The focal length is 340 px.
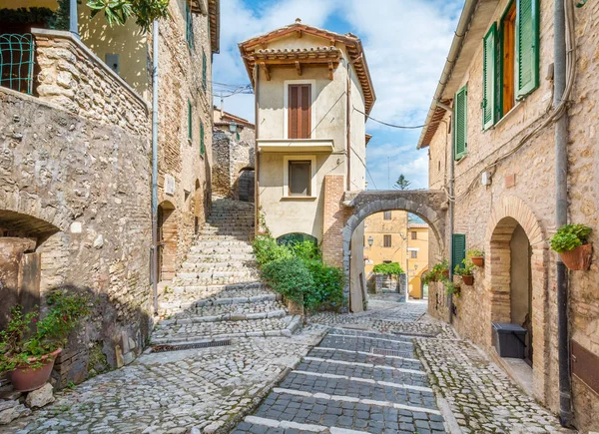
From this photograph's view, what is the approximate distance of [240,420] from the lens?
11.6ft

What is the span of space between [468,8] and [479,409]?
634cm

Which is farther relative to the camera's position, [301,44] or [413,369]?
[301,44]

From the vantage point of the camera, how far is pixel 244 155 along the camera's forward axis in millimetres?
21312

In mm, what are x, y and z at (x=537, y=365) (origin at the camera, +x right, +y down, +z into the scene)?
(2973, 1857, 4277)

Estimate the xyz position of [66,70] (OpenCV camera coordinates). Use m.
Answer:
(-2.94, -1.85, 4.32)

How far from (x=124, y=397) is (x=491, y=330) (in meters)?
5.81

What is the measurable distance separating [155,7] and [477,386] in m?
7.74

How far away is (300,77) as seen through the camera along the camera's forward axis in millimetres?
12141

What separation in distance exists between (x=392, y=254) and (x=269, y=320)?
26.1m

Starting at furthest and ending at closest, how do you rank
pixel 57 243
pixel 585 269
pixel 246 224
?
pixel 246 224
pixel 57 243
pixel 585 269

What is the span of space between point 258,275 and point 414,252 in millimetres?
27554

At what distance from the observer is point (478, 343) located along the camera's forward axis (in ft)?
22.6

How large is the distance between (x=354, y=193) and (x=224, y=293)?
5404 mm

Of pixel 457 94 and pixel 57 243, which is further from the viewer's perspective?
pixel 457 94

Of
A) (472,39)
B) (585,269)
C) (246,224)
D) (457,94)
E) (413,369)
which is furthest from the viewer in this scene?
(246,224)

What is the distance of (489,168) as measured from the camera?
6.32m

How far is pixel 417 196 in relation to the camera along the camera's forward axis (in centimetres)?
1132

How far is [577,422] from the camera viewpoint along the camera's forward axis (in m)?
3.53

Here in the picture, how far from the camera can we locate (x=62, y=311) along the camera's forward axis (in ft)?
13.6

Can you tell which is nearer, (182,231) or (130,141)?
(130,141)

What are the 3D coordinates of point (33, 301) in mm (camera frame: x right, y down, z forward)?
(-3069, 979, 3951)

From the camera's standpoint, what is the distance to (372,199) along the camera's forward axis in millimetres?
11492
